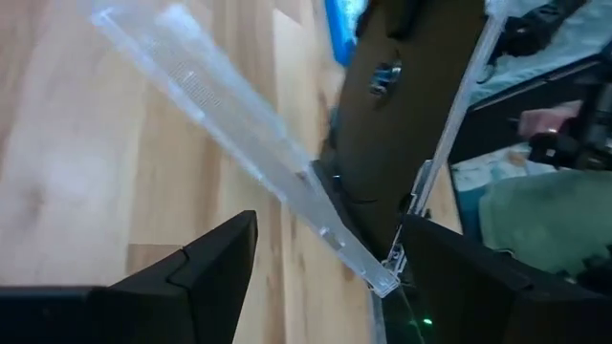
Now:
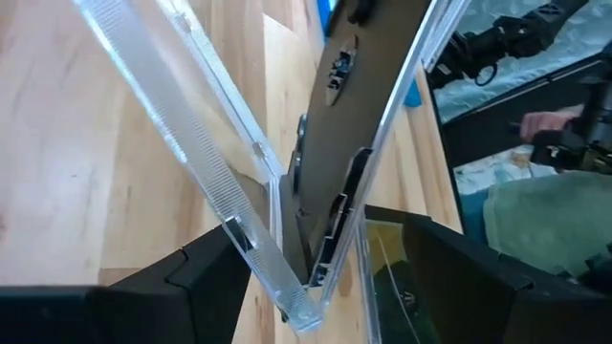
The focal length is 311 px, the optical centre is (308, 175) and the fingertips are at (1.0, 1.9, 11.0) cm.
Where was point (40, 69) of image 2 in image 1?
[66, 65]
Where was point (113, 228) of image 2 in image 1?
[139, 210]
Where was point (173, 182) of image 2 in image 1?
[193, 171]
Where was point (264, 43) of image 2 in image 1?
[274, 34]
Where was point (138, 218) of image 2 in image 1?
[161, 201]
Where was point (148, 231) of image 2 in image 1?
[171, 213]
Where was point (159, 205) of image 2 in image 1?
[180, 190]
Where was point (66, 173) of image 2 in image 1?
[94, 161]
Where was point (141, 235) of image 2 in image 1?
[164, 216]
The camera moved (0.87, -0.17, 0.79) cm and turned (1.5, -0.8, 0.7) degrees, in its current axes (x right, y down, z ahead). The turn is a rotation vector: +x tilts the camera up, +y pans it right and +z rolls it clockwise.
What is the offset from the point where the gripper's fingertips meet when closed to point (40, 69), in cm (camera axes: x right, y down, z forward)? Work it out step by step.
Same point in image 1: (66, 65)
Lens distortion: small
With the camera's turn undone = (66, 65) rotated by (-1.5, 0.8, -0.7) degrees = (74, 78)
Parallax in x = 74 - 40 = 34 px
Pixels from centre = 74 - 308 = -234 px
Depth = (focal length * move right - pixels from centre * move ahead) / parallax = (311 * 0.87 - (-234) * 0.79) / 34 = (270.57 - (-184.86)) / 34 = 455.43 / 34 = 13.4 cm
Right of the camera ~ -11.7 cm
Down from the camera ~ -4.6 cm
From the fingertips = (right, down, depth) - fingertips = (-11.7, -4.6, 13.4) - (1.0, 1.9, 11.0) = (-12.7, -6.5, 2.4) cm
Would closing now pinch that exact spot? no
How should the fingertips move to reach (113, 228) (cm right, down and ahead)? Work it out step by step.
Same point in image 1: (139, 210)
Lens distortion: small
With the camera's turn undone = (139, 210) rotated by (-1.5, 0.8, -0.7) degrees = (145, 220)
Parallax in x = 145 - 113 = 32 px
Pixels from centre = 145 - 308 = -163 px
Depth = (focal length * move right - pixels from centre * move ahead) / parallax = (311 * 0.87 - (-163) * 0.79) / 32 = (270.57 - (-128.77)) / 32 = 399.34 / 32 = 12.5 cm
Right of the camera = (x - centre x) * depth / focal length = (113 - 308) * 12.5 / 311 = -7.8 cm
Down from the camera = (y - centre y) * depth / focal length = (228 - 175) * 12.5 / 311 = 2.1 cm
From the fingertips = (right, down, depth) - fingertips = (-7.8, 2.1, 12.5) - (1.0, 1.9, 11.0) = (-8.8, 0.2, 1.5) cm
Would closing now pinch that exact spot? no
